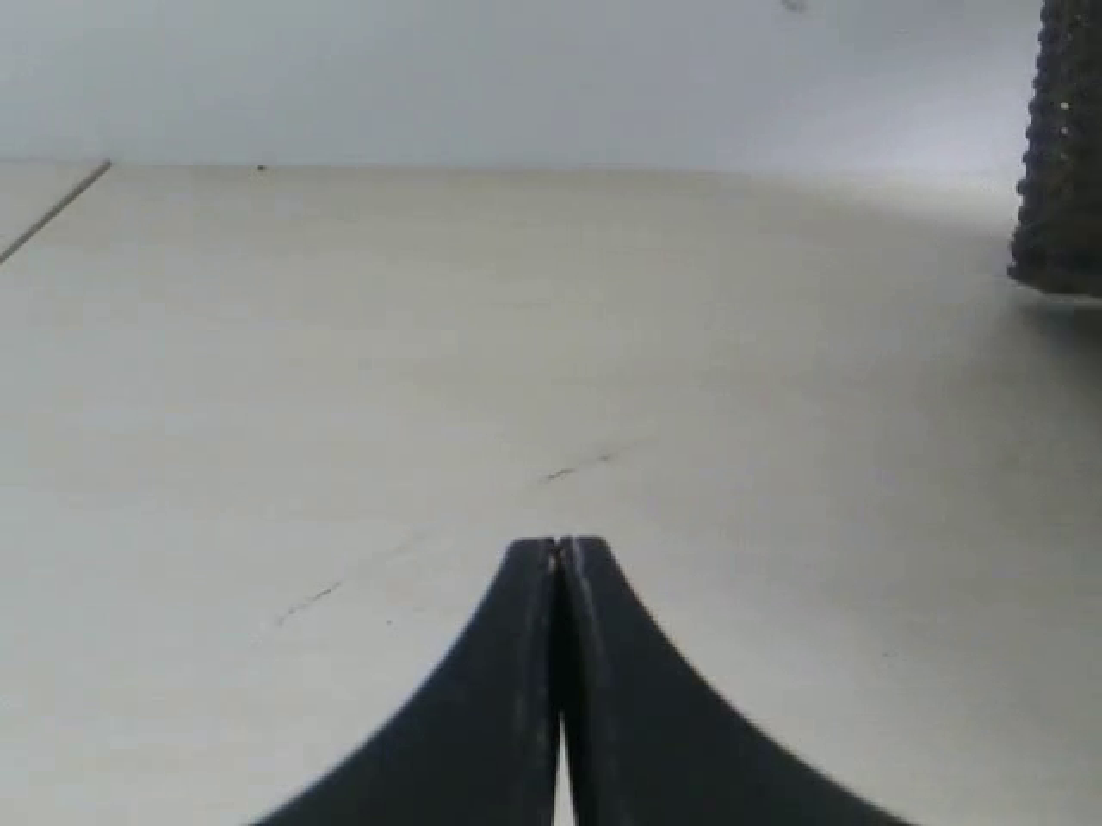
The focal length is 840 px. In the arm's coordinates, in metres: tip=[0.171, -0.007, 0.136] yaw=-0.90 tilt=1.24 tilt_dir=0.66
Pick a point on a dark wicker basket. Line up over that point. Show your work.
Dark wicker basket: at (1058, 154)
Going straight down, the gripper lands: below the image
Offset right in the image ≈ 0.247 m
Offset up in the image ≈ 0.316 m
Image right, in the arm's axes = (cos(yaw), sin(yaw)) = (cos(-0.90), sin(-0.90)) = (0.622, -0.783)
Image up, in the arm's axes = (-sin(yaw), cos(yaw)) = (0.783, 0.622)
Move = offset right × image right + offset up × image up = 0.247 × (0.622, -0.783) + 0.316 × (0.783, 0.622) = (0.401, 0.003) m
Goal = tip + move = (0.171, -0.007) + (0.401, 0.003) = (0.572, -0.004) m
Length of the move = √(0.401² + 0.003²) = 0.401 m
Already lined up (within 0.02 m)? 0.401 ≥ 0.02, so no
